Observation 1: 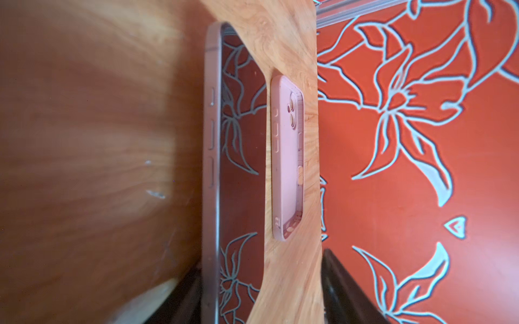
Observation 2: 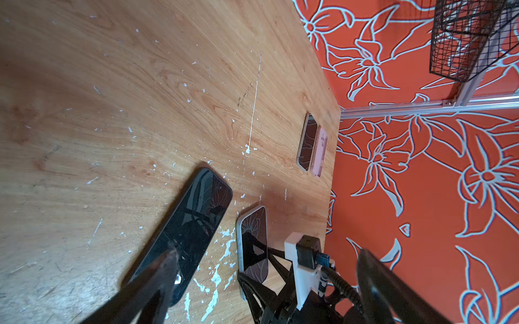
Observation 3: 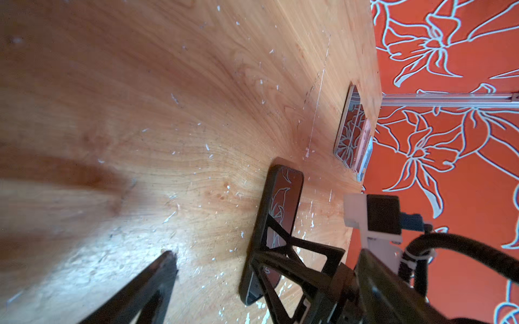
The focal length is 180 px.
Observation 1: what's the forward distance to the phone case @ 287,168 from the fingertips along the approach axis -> About 0.107 metres.
